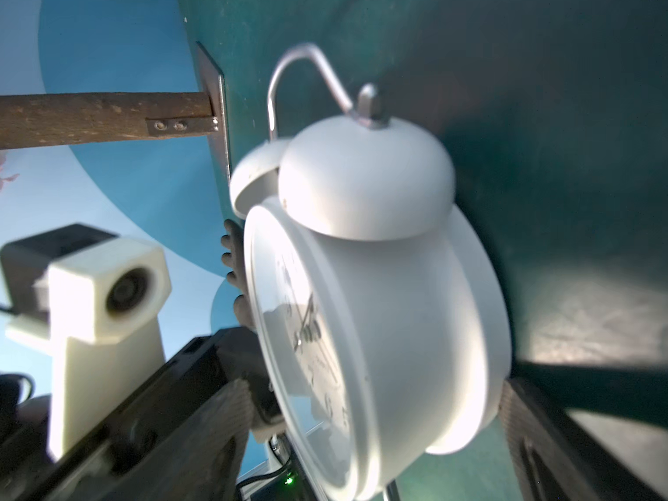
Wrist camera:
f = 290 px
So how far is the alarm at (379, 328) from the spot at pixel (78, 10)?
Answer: 643mm.
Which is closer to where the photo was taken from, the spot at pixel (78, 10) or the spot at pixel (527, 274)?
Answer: The spot at pixel (527, 274).
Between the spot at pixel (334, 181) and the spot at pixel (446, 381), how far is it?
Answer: 61mm.
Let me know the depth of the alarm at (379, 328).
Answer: 73mm.
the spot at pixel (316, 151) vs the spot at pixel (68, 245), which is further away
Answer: The spot at pixel (68, 245).
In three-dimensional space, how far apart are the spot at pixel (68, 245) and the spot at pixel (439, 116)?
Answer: 152mm.
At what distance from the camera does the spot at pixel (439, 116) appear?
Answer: 92mm.
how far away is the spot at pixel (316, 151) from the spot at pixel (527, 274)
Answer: 66mm.
